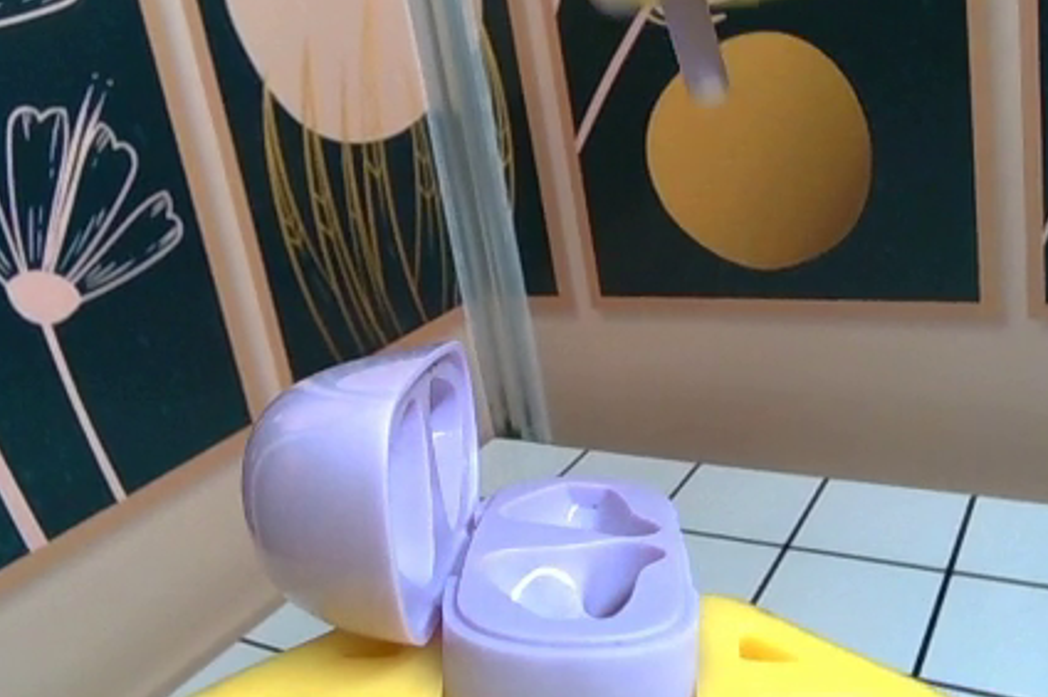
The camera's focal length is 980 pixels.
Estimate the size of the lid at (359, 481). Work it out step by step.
True size: about 2.2 cm
Edges: (359, 362), (359, 633)
Apparent size = 633 - 362 = 271 px
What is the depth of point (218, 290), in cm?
65.7
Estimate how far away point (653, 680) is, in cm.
6.8
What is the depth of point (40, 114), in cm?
54.9
